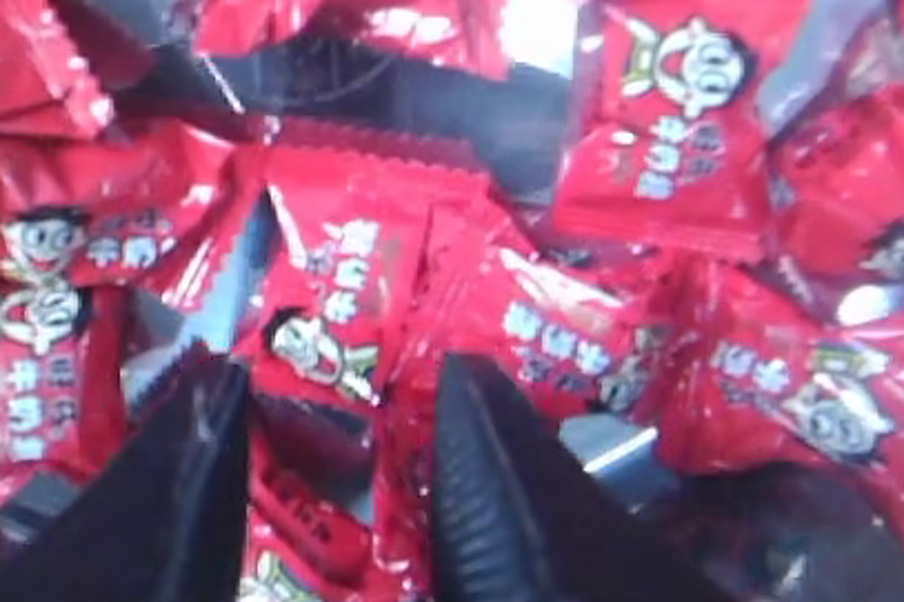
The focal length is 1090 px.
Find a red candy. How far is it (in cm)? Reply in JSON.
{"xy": [663, 169], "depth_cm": 14.1}
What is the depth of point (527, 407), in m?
0.10
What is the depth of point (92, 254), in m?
0.14
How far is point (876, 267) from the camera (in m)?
0.14
